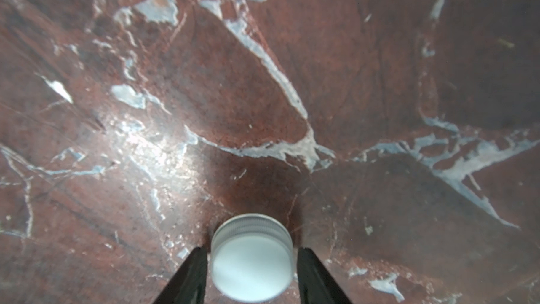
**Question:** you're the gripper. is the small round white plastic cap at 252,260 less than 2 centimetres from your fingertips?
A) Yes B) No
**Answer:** A) Yes

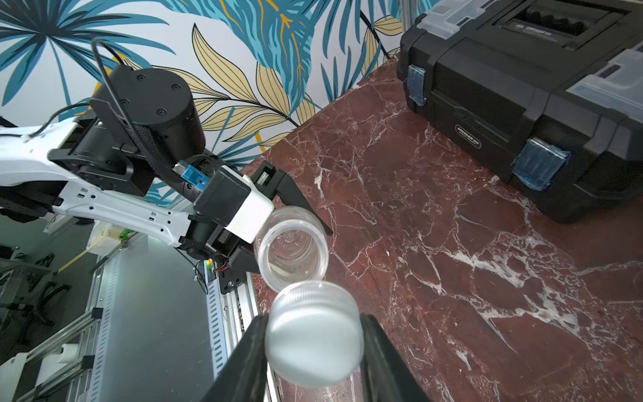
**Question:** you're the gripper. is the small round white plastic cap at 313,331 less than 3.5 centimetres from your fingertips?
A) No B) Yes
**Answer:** B) Yes

